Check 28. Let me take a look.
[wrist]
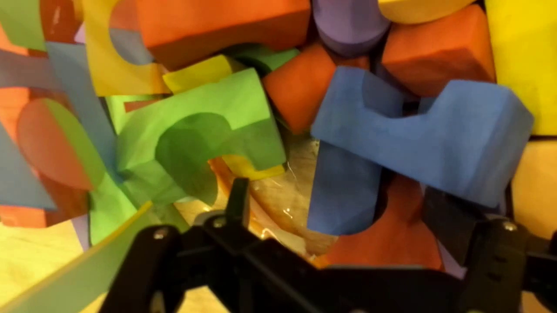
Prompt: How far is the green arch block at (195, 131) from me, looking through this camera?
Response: 16.2 centimeters.

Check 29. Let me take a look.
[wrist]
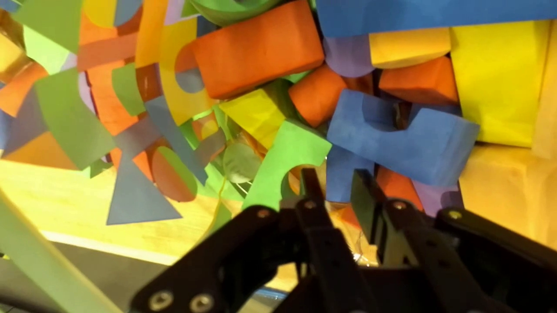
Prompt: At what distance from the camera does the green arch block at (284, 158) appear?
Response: 22.1 centimeters.

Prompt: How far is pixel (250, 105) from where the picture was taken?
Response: 22.4 centimeters.

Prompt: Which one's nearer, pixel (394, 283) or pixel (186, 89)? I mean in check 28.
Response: Pixel (394, 283).

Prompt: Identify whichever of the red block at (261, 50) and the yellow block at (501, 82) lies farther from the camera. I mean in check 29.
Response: The red block.

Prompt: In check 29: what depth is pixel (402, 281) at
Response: 8.9 centimeters.

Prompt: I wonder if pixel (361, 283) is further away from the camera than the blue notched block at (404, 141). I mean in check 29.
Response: No.

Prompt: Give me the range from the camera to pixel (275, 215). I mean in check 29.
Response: 11.8 centimeters.

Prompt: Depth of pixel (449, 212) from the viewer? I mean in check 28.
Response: 13.7 centimeters.

